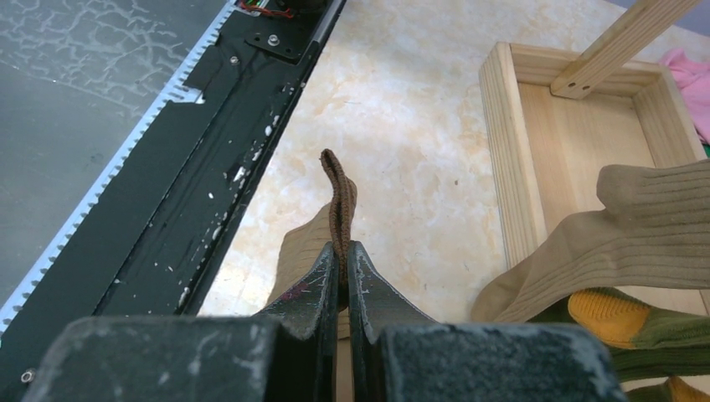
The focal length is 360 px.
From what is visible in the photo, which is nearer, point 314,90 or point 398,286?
point 398,286

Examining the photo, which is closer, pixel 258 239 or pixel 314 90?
pixel 258 239

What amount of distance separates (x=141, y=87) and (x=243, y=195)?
16.9 cm

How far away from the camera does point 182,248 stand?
0.334 meters

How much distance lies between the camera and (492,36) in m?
0.511

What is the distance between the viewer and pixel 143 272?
0.320 metres

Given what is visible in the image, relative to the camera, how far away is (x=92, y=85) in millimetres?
380

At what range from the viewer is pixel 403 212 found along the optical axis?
385 millimetres

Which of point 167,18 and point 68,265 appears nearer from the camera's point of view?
point 68,265

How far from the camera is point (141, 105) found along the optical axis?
379 mm

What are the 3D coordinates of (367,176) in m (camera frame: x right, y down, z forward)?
(0.014, -0.030, 0.395)

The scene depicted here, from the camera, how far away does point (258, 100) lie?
1.340ft

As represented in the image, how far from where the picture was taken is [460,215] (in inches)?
15.46

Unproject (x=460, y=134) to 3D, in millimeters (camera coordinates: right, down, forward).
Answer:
(127, -83, 435)

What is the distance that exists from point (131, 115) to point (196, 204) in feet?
0.403

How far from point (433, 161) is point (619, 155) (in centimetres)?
25.0

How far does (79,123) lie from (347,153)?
27.4 cm
